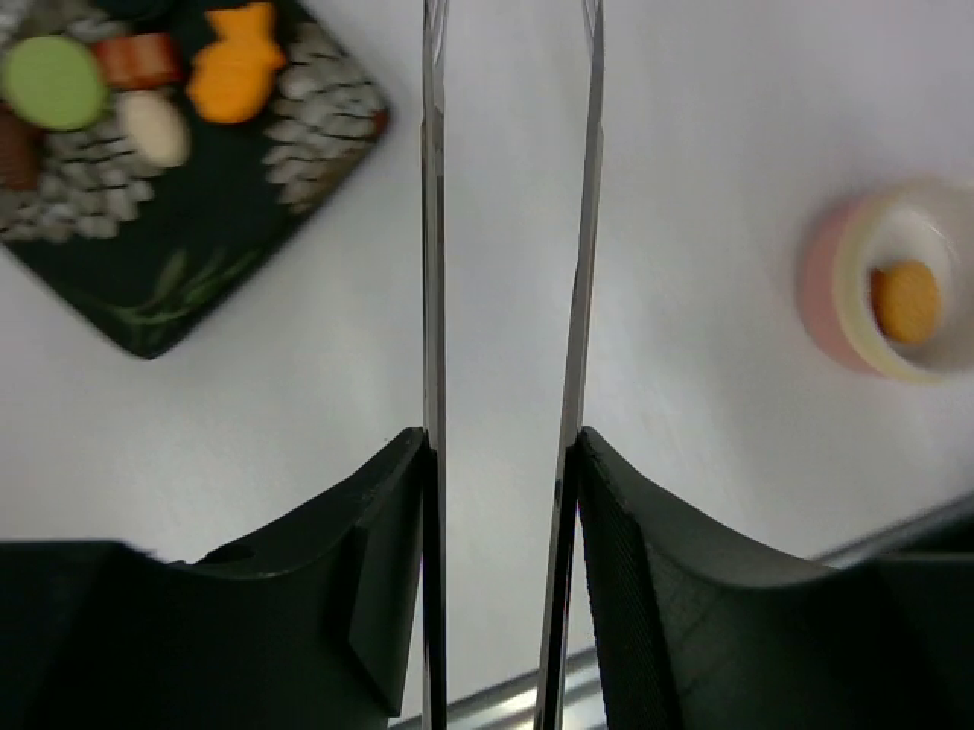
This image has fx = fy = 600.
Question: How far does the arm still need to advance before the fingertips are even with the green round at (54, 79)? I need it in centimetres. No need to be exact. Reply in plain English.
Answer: Close to 21 cm.

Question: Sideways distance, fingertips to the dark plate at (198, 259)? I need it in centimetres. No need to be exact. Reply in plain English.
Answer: 16 cm to the left, approximately.

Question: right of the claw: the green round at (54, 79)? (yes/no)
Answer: no

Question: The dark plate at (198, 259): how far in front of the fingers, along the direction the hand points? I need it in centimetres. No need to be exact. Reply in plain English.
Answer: Around 16 cm to go.

